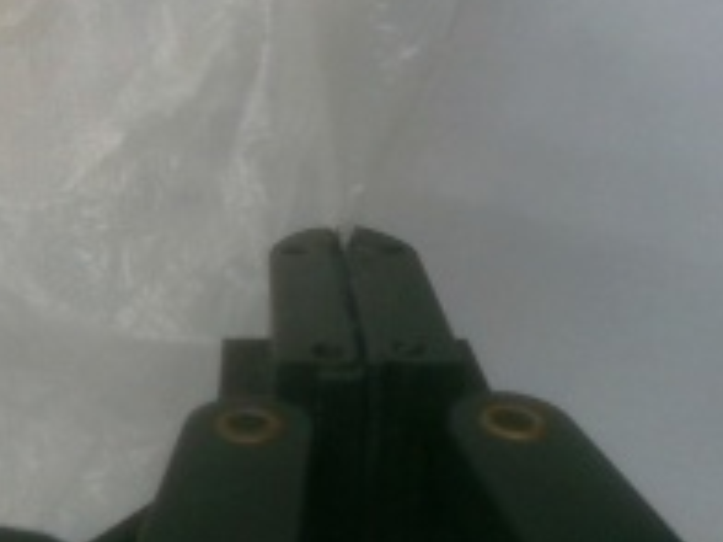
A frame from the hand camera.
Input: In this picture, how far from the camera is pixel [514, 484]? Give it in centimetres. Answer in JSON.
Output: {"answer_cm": 6.5}
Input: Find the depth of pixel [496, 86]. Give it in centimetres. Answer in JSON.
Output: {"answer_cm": 15.1}
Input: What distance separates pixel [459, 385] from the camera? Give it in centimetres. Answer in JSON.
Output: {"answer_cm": 8.0}
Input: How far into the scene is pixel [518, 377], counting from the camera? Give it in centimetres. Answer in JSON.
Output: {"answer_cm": 13.8}
